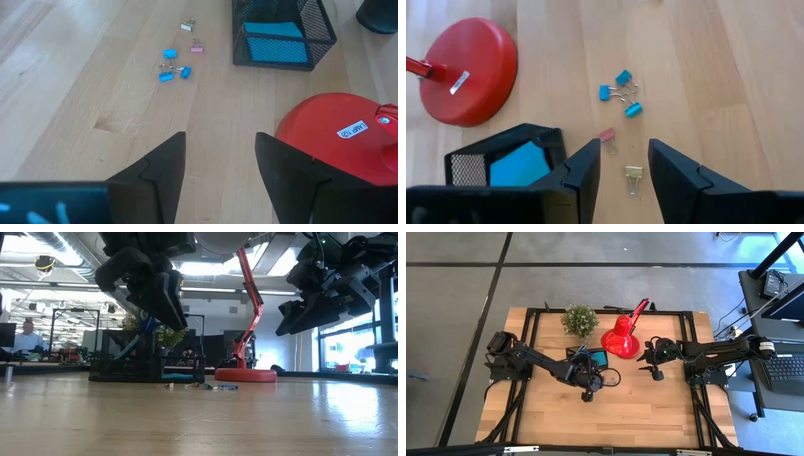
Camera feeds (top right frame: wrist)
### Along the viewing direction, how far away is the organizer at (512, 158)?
0.223 m

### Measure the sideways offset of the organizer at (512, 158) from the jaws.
0.115 m to the left

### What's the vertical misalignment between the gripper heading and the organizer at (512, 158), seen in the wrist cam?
0.067 m down

